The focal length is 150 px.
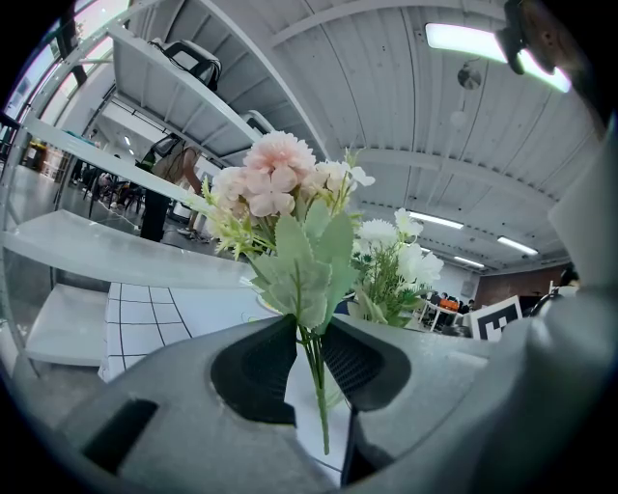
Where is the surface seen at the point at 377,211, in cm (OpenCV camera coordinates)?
(189.9, -89.1, 381.3)

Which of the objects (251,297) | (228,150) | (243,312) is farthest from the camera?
(228,150)

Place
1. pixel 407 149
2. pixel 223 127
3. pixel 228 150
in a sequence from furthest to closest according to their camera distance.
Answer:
pixel 407 149, pixel 228 150, pixel 223 127

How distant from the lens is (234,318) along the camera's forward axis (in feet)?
1.011

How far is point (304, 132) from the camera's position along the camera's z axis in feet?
3.317

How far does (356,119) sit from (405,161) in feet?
3.095

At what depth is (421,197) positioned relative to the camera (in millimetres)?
2611

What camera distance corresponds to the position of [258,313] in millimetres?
384

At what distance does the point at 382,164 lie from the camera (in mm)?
2277

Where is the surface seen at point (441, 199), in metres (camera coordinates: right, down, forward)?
(2.829, -0.948, 2.399)

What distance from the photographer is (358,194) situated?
369.9 centimetres

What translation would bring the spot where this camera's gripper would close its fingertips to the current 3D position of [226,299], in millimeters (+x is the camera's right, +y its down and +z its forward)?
(-255, 115, 275)

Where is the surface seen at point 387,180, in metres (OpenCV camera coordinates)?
(1.616, -1.294, 2.654)

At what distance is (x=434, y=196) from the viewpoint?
2450 millimetres

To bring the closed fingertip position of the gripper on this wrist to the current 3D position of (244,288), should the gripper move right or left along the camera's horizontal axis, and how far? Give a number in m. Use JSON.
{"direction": "left", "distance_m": 0.256}

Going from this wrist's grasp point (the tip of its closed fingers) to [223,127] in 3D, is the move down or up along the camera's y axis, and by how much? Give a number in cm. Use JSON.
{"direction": "up", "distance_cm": 69.6}

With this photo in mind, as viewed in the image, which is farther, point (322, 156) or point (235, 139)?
point (322, 156)

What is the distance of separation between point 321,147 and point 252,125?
2.065 feet

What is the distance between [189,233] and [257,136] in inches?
153.00

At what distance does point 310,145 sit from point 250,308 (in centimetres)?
132.3

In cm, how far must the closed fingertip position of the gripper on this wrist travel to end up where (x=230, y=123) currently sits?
88.3

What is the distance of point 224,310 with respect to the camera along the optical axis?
32.7cm

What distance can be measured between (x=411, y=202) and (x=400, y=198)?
0.999ft

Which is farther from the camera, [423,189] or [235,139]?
[423,189]

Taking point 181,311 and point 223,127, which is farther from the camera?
point 223,127

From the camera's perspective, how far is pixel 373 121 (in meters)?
1.552

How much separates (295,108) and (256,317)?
3.969ft
